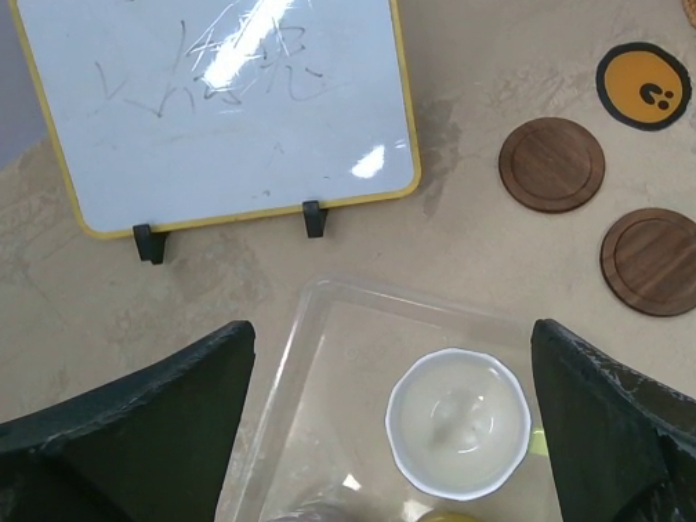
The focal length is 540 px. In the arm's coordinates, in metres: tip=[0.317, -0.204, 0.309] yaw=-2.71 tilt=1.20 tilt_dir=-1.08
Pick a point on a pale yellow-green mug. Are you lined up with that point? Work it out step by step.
Pale yellow-green mug: pixel (459, 421)
Where the gripper would land, going straight down: (446, 395)
Error right in the picture ≈ 0.007 m
Error up in the picture ≈ -0.015 m
Picture right, in the arm's axes = (cos(yaw), sin(yaw)) = (cos(-2.71), sin(-2.71)) = (-0.908, -0.418)
Picture up, in the arm's axes = (-sin(yaw), cos(yaw)) = (0.418, -0.908)
Move = error right · picture right + error up · picture up = 0.007 · (-0.908, -0.418) + (-0.015) · (0.418, -0.908) = (-0.013, 0.011) m
New position = tip + move = (0.317, -0.204) + (-0.013, 0.011) = (0.304, -0.193) m
Length of the move = √((-0.013)² + 0.011²) = 0.017 m
Lined up (within 0.02 m)? 0.017 < 0.02, so yes
